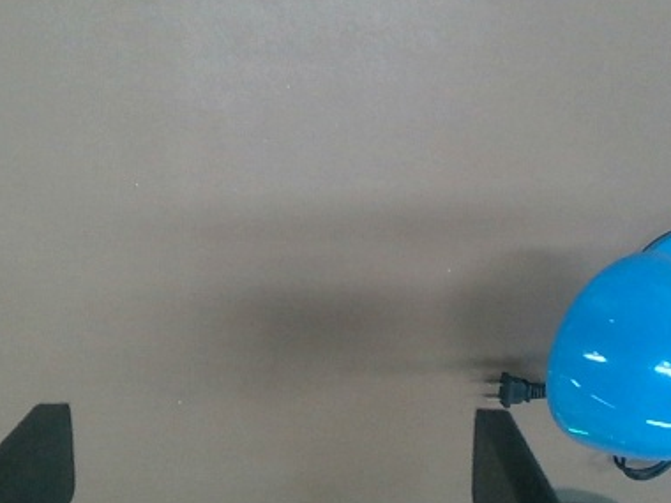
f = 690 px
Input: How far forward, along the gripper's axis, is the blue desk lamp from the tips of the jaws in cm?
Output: 16.3cm.
